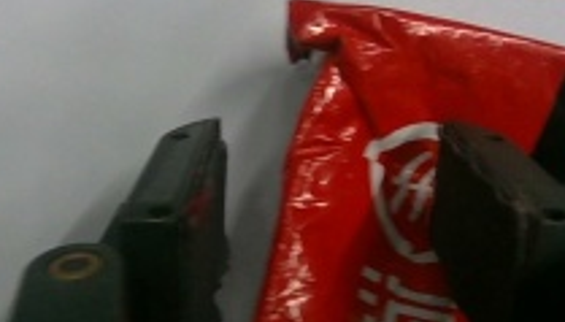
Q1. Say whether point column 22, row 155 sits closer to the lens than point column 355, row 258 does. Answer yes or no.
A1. no

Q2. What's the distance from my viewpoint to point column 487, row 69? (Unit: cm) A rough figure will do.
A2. 9 cm

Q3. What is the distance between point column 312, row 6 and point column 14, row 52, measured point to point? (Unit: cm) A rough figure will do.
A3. 7 cm

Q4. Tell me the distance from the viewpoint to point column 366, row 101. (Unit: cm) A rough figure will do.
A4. 10 cm

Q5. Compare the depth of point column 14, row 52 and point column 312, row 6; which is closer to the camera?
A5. point column 312, row 6

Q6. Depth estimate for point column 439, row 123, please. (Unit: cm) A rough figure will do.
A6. 9 cm

